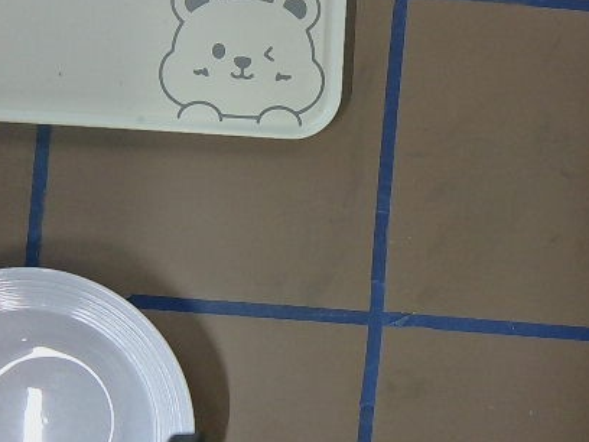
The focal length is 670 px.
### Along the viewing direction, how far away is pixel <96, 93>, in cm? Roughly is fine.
About 49 cm.

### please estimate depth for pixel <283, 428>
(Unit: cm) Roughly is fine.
About 49 cm.

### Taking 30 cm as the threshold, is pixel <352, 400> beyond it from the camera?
Yes.

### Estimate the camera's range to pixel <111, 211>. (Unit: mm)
About 493 mm.

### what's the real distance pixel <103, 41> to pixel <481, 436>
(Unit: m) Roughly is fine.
About 0.39 m.

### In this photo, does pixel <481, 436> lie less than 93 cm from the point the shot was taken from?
Yes.

